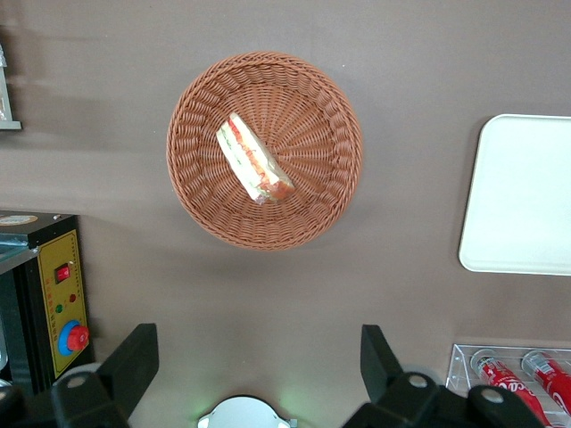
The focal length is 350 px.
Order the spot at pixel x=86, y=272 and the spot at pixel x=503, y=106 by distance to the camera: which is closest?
spot at pixel x=503, y=106

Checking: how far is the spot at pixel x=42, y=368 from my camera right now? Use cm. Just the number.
53.0

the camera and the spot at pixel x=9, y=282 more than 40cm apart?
yes

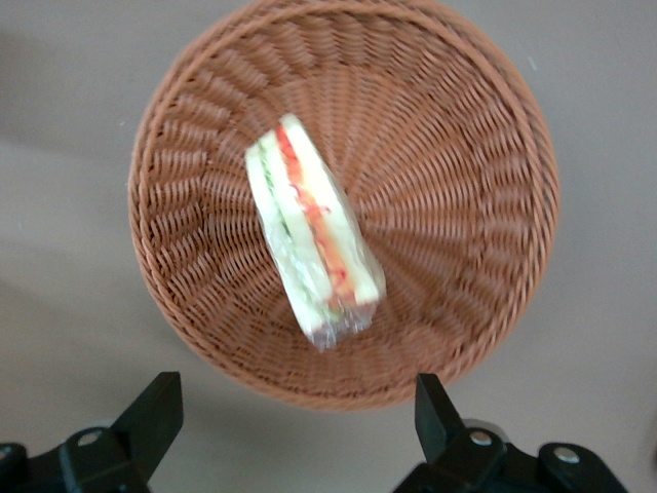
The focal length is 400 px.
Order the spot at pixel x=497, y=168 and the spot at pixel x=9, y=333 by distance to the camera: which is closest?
spot at pixel x=497, y=168

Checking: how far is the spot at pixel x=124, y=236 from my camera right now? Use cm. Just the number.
33.6

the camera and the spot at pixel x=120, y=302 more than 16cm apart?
yes

